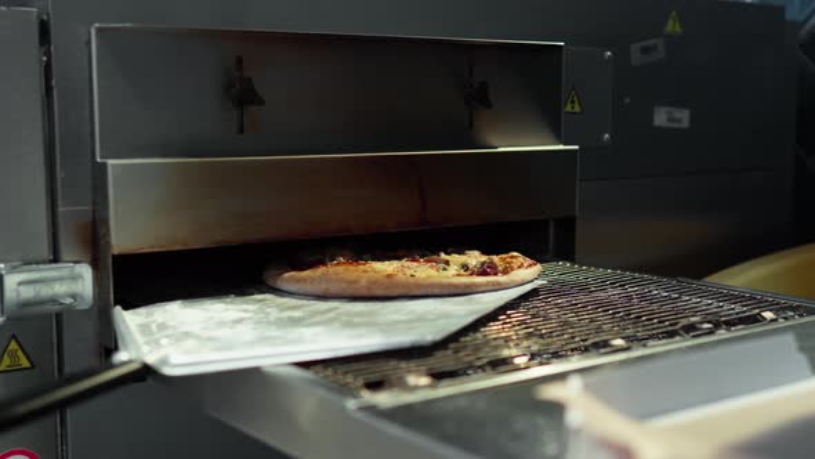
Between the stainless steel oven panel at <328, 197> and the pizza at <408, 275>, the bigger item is the stainless steel oven panel.
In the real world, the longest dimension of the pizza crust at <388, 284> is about 0.30m.
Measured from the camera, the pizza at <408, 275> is 1.74m away.
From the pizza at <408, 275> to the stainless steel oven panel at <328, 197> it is 0.13m.
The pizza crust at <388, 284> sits 1.72m from the camera.
